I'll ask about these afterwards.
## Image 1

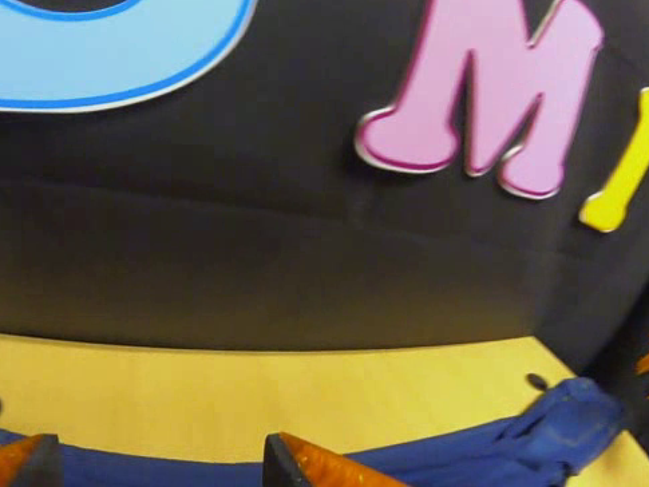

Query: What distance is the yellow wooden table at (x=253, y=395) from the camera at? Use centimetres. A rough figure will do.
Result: 50
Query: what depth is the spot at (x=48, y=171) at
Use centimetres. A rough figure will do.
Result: 28
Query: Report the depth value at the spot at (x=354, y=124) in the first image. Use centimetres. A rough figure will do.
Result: 36
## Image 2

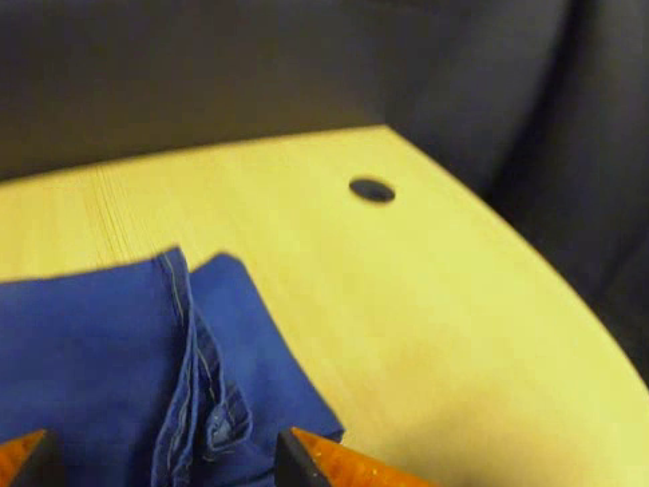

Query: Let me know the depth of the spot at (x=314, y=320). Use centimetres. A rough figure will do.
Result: 34
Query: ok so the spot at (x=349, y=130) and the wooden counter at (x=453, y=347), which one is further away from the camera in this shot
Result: spot at (x=349, y=130)
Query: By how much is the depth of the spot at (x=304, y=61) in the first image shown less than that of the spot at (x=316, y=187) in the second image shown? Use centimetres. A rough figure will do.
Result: 16
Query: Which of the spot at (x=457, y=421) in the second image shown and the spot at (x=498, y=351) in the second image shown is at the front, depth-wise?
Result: spot at (x=457, y=421) in the second image shown
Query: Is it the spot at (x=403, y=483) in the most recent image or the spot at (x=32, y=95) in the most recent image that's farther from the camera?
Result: spot at (x=32, y=95) in the most recent image
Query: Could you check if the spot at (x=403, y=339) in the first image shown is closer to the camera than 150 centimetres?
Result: yes
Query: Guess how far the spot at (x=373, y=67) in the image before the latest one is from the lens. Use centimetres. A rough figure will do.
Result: 33
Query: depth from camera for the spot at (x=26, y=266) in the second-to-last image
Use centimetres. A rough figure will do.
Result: 34
